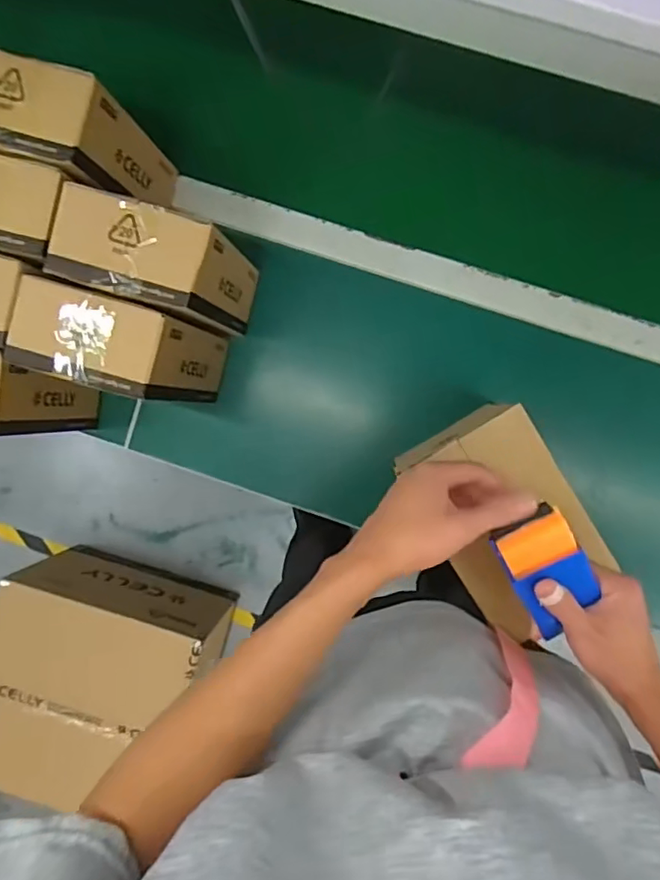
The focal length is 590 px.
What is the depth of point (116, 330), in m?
0.569
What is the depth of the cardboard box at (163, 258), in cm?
61.2
